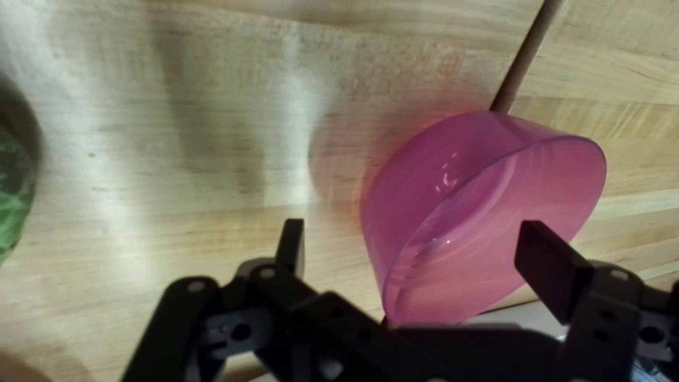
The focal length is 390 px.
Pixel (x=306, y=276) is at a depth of 0.214 metres.
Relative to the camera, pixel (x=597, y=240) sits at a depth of 0.358 metres.
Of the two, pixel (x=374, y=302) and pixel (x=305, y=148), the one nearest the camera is pixel (x=305, y=148).
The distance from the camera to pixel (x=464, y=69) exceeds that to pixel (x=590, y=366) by 0.096 metres.
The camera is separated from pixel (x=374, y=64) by 0.149 metres.
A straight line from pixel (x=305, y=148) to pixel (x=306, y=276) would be 0.084 metres long.
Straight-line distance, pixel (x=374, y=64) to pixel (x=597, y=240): 0.319 metres.
